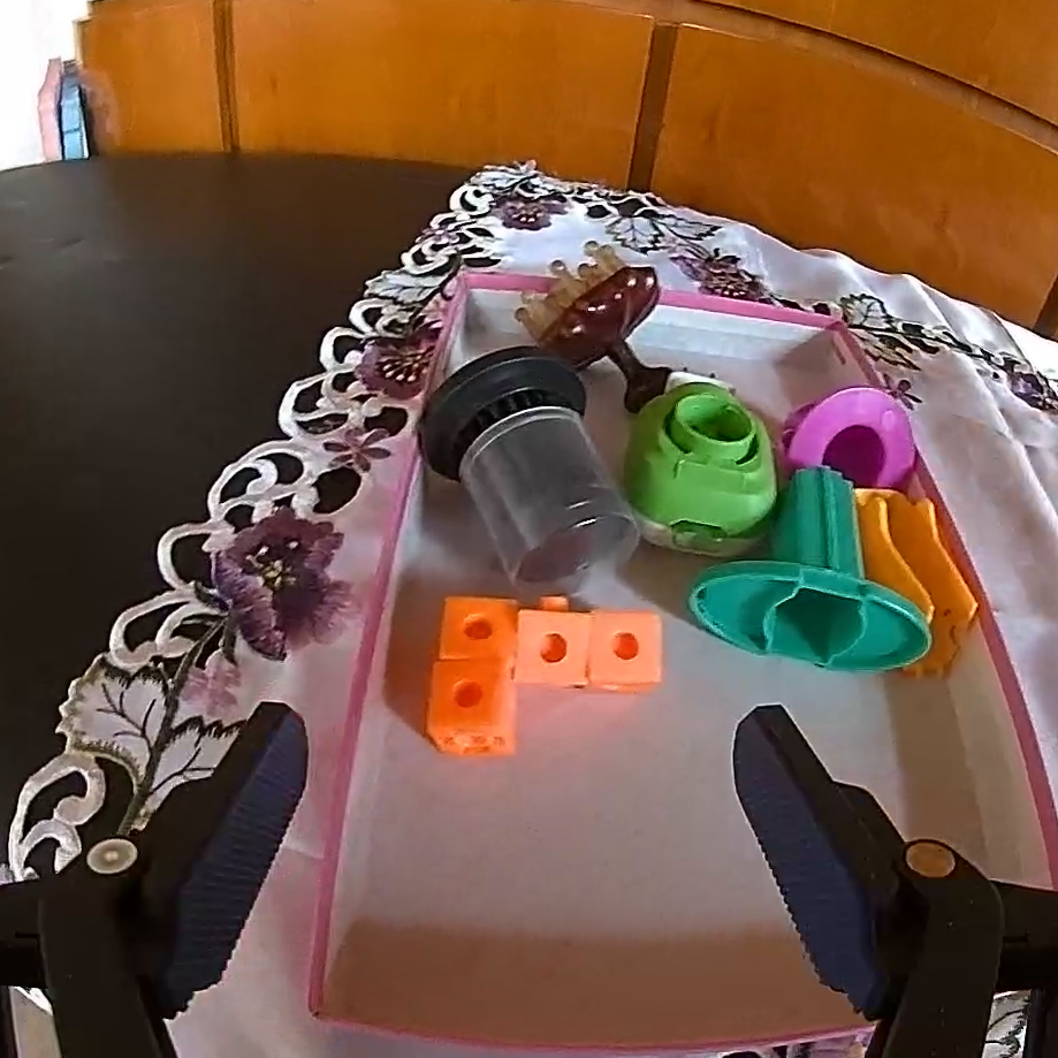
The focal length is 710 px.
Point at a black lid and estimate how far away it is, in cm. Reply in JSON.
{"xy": [514, 380], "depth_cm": 21.8}
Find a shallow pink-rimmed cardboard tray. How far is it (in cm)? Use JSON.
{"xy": [571, 895], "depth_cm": 16.0}
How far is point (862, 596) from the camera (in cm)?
18.7
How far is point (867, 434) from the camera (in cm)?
24.3
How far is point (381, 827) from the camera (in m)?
0.168
